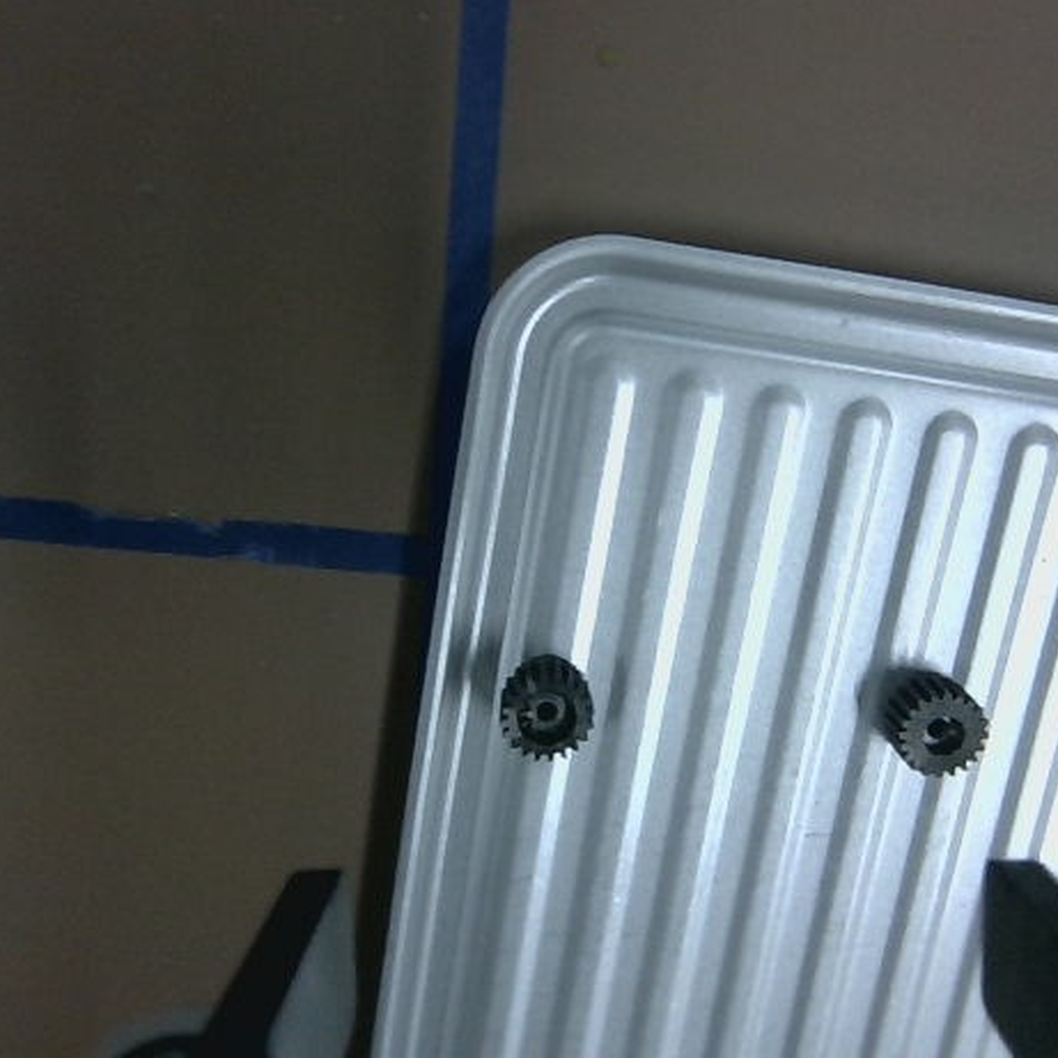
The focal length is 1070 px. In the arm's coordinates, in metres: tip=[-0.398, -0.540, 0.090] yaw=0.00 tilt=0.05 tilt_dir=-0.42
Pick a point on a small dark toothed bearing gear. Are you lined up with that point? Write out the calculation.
Small dark toothed bearing gear: at (547, 712)
Going straight down, the gripper lands at: (615, 701)
Gap right in the picture ≈ -0.016 m
Gap up in the picture ≈ 0.001 m
Picture right, in the arm's axes = (cos(yaw), sin(yaw)) = (cos(0.00), sin(0.00)) = (1.000, 0.000)
Picture up, in the arm's axes = (-sin(yaw), cos(yaw)) = (0.000, 1.000)
Move = gap right * picture right + gap up * picture up = -0.016 * (1.000, 0.000) + 0.001 * (0.000, 1.000) = (-0.016, 0.001) m
Goal = tip + move = (-0.398, -0.540) + (-0.016, 0.001) = (-0.414, -0.539) m
Length of the move = sqrt((-0.016)^2 + 0.001^2) = 0.016 m
Lined up (within 0.02 m)? 0.016 < 0.02, so yes
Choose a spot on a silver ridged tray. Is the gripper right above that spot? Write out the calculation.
Silver ridged tray: at (756, 483)
Going straight down, the gripper lands at: (615, 701)
Gap right in the picture ≈ 0.033 m
Gap up in the picture ≈ 0.051 m
Picture right, in the arm's axes = (cos(yaw), sin(yaw)) = (cos(0.00), sin(0.00)) = (1.000, 0.000)
Picture up, in the arm's axes = (-sin(yaw), cos(yaw)) = (0.000, 1.000)
Move = gap right * picture right + gap up * picture up = 0.033 * (1.000, 0.000) + 0.051 * (0.000, 1.000) = (0.033, 0.051) m
Goal = tip + move = (-0.398, -0.540) + (0.033, 0.051) = (-0.365, -0.489) m
Length of the move = sqrt(0.033^2 + 0.051^2) = 0.061 m
Lined up (within 0.02 m)? 0.061 >= 0.02, so no
